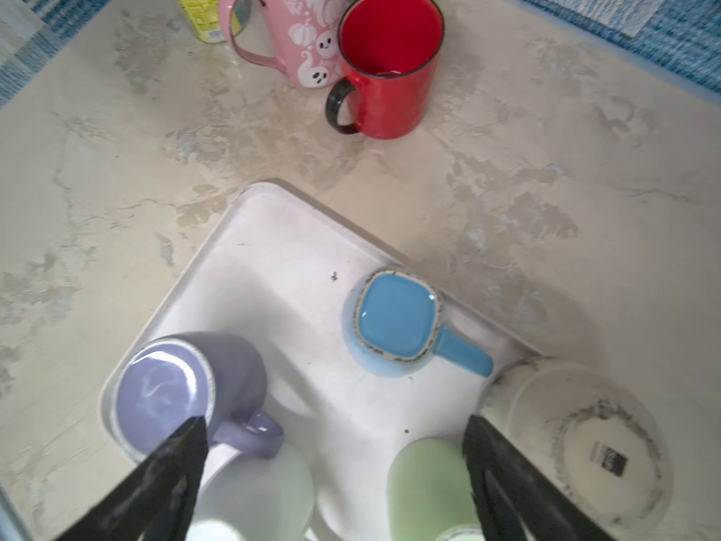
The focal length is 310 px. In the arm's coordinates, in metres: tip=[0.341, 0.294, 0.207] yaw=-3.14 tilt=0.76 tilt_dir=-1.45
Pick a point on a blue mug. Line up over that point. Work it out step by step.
Blue mug: at (394, 329)
Spot straight below the gripper: (356, 388)
Offset right in the image ≈ 0.027 m
Offset up in the image ≈ 0.038 m
Image right, in the arm's axes = (cos(yaw), sin(yaw)) = (cos(-3.14), sin(-3.14)) = (-1.000, -0.002)
Image up, in the arm's axes = (-sin(yaw), cos(yaw)) = (0.002, -1.000)
Move = offset right × image right + offset up × image up = 0.027 × (-1.000, -0.002) + 0.038 × (0.002, -1.000) = (-0.027, -0.038) m
Target = tip + move = (0.341, 0.294) + (-0.027, -0.038) = (0.314, 0.256) m
Distance to move = √((-0.027)² + (-0.038)²) = 0.047 m
Lined up to begin with (within 0.02 m)? 0.047 ≥ 0.02, so no
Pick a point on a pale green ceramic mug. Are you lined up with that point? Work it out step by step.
Pale green ceramic mug: at (430, 504)
Spot straight below the gripper: (356, 388)
Offset right in the image ≈ 0.046 m
Offset up in the image ≈ -0.055 m
Image right, in the arm's axes = (cos(yaw), sin(yaw)) = (cos(-3.14), sin(-3.14)) = (-1.000, -0.002)
Image up, in the arm's axes = (-sin(yaw), cos(yaw)) = (0.002, -1.000)
Move = offset right × image right + offset up × image up = 0.046 × (-1.000, -0.002) + (-0.055) × (0.002, -1.000) = (-0.046, 0.055) m
Target = tip + move = (0.341, 0.294) + (-0.046, 0.055) = (0.295, 0.349) m
Distance to move = √((-0.046)² + 0.055²) = 0.072 m
Lined up (within 0.02 m)? 0.072 ≥ 0.02, so no
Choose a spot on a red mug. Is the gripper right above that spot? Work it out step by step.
Red mug: at (391, 27)
Spot straight below the gripper: (356, 388)
Offset right in the image ≈ 0.043 m
Offset up in the image ≈ 0.304 m
Image right, in the arm's axes = (cos(yaw), sin(yaw)) = (cos(-3.14), sin(-3.14)) = (-1.000, -0.002)
Image up, in the arm's axes = (-sin(yaw), cos(yaw)) = (0.002, -1.000)
Move = offset right × image right + offset up × image up = 0.043 × (-1.000, -0.002) + 0.304 × (0.002, -1.000) = (-0.042, -0.304) m
Target = tip + move = (0.341, 0.294) + (-0.042, -0.304) = (0.299, -0.010) m
Distance to move = √((-0.042)² + (-0.304)²) = 0.307 m
Lined up (within 0.02 m)? 0.307 ≥ 0.02, so no
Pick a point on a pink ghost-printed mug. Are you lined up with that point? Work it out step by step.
Pink ghost-printed mug: at (303, 18)
Spot straight below the gripper: (356, 388)
Offset right in the image ≈ -0.036 m
Offset up in the image ≈ 0.293 m
Image right, in the arm's axes = (cos(yaw), sin(yaw)) = (cos(-3.14), sin(-3.14)) = (-1.000, -0.002)
Image up, in the arm's axes = (-sin(yaw), cos(yaw)) = (0.002, -1.000)
Move = offset right × image right + offset up × image up = -0.036 × (-1.000, -0.002) + 0.293 × (0.002, -1.000) = (0.037, -0.293) m
Target = tip + move = (0.341, 0.294) + (0.037, -0.293) = (0.378, 0.001) m
Distance to move = √(0.037² + (-0.293)²) = 0.295 m
Lined up (within 0.02 m)? 0.295 ≥ 0.02, so no
